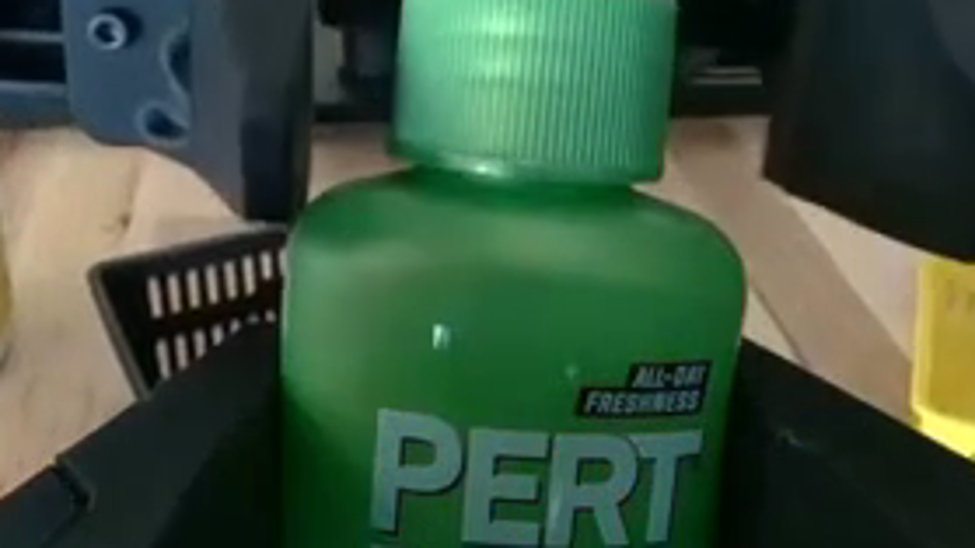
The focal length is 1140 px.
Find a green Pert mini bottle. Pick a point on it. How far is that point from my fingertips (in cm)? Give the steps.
Where the fingertips would meet: at (491, 400), depth ≈ 11.0 cm
Green Pert mini bottle: at (511, 298), depth ≈ 8.6 cm
Ahead = object depth − fingertip depth = 8.6 − 11.0 = -2.4 cm
Right of the fingertips ≈ -0.1 cm
Down from the fingertips ≈ -1.2 cm
Total distance = √(ahead² + right² + down²) = √((-2.4)² + (-0.1)² + (-1.2)²) = 2.7 cm
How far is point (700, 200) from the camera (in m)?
0.55
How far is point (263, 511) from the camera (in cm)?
9.1
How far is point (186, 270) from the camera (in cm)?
40.2
